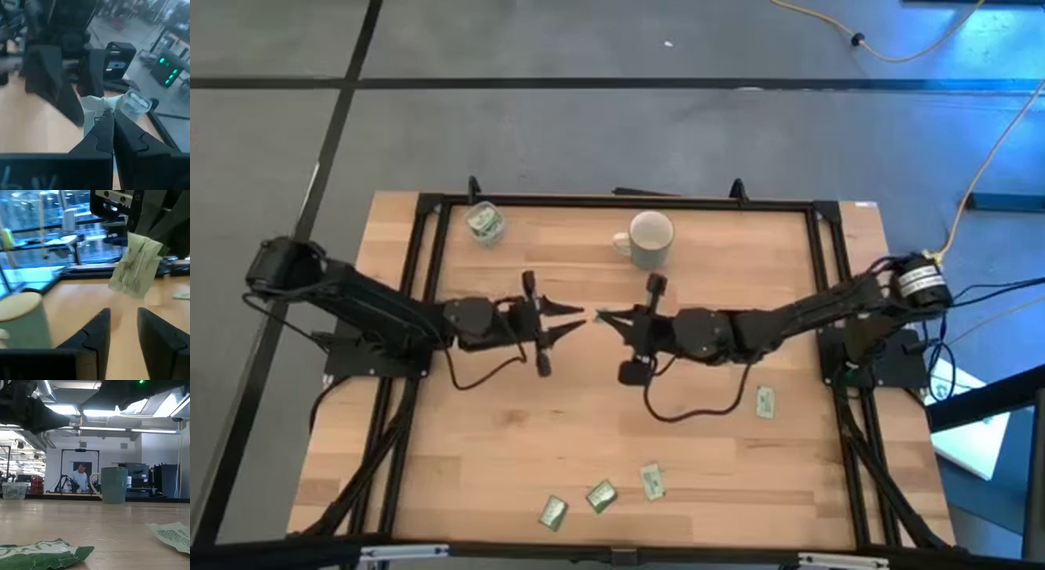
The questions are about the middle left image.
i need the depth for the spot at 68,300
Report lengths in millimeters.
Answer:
Estimated at 557 millimeters.
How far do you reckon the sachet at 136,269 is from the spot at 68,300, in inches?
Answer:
~17.7 inches
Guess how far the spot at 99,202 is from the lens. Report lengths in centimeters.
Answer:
It's about 21.1 centimeters away.
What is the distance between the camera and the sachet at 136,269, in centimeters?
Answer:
Somewhere near 12.8 centimeters.
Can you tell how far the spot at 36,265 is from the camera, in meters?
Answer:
Depth: 3.796 meters.
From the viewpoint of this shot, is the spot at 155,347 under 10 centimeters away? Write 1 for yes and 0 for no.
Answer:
1
